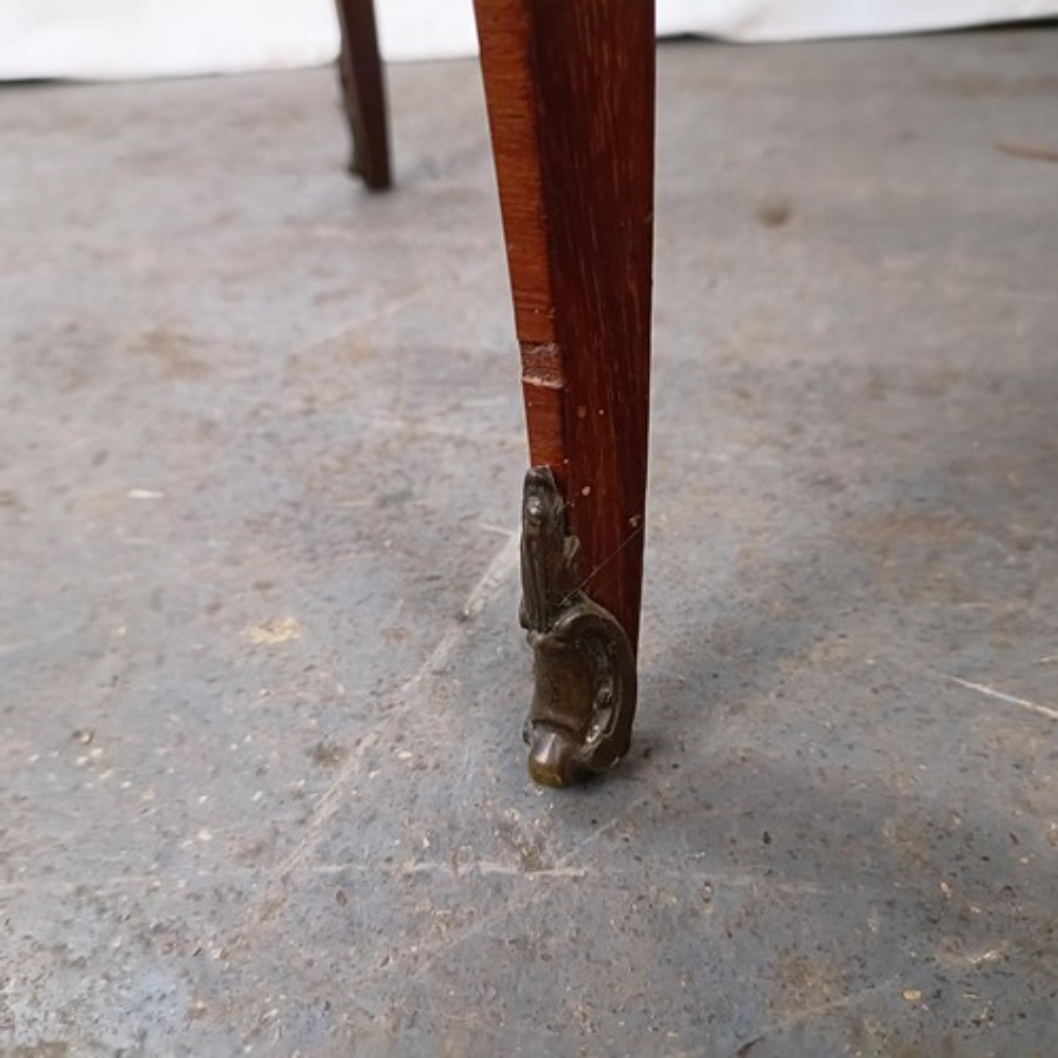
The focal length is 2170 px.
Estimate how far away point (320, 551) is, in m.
0.657
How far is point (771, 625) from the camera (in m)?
0.607
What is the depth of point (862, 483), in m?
0.675
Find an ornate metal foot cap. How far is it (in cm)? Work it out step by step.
Pixel: (568, 650)
Edges: (542, 468), (585, 777)
Size in the image = √((585 − 542)² + (777 − 468)²) = 312 px
Physical size ≈ 7.6 cm
Depth = focal length × physical size ÷ size in the image = 2170 × 7.6 ÷ 312 = 52.9 cm
